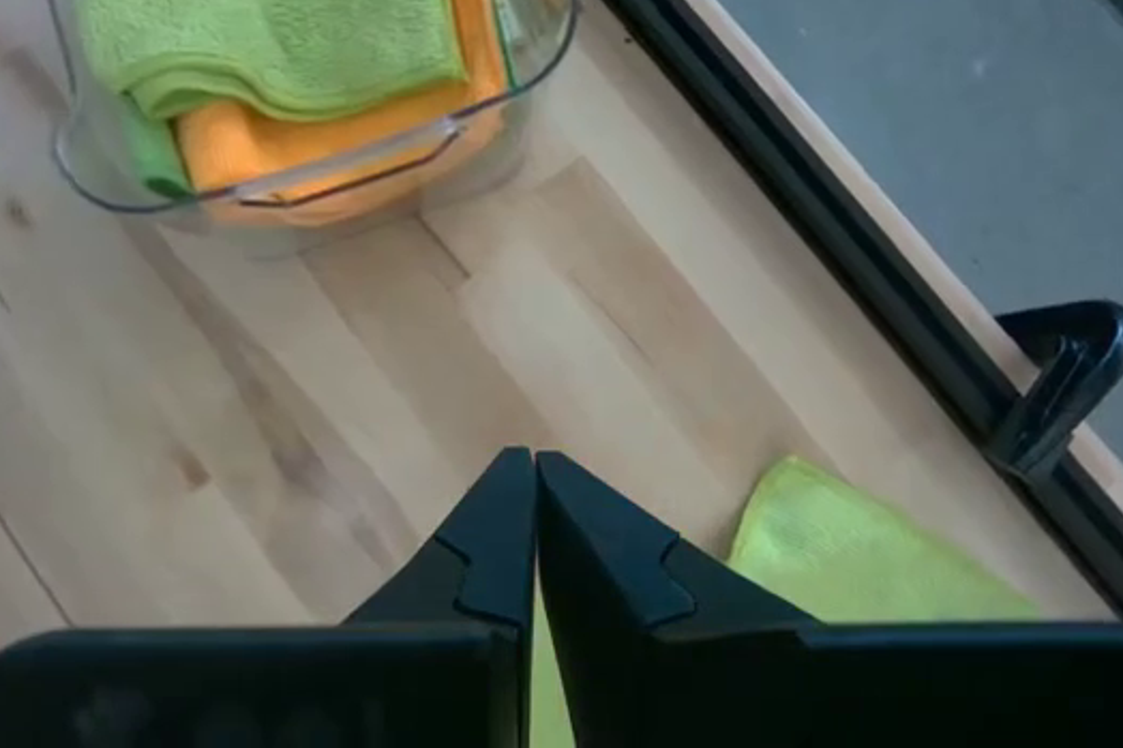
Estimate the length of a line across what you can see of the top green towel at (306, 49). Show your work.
True size: about 12.7 cm
Endpoints: (84, 49), (459, 49)
Size in the image = 459 - 84 = 375 px
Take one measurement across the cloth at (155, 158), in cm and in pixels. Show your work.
True size: about 3.1 cm
Endpoints: (138, 110), (169, 197)
Size in the image = sqrt((169 - 138)^2 + (197 - 110)^2) = 92 px
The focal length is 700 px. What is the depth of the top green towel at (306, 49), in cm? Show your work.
Distance from the camera = focal length * true size / size in the image = 700 * 12.7 / 375 = 23.7 cm
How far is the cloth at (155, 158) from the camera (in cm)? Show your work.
Distance from the camera = focal length * true size / size in the image = 700 * 3.1 / 92 = 23.6 cm
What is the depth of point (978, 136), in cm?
117.5
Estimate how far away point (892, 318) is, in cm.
29.3
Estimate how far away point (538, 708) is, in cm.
28.7
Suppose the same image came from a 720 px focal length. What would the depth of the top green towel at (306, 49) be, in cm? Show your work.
Distance from the camera = focal length * true size / size in the image = 720 * 12.7 / 375 = 24.4 cm
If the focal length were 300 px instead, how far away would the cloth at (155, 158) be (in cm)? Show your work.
Distance from the camera = focal length * true size / size in the image = 300 * 3.1 / 92 = 10.1 cm
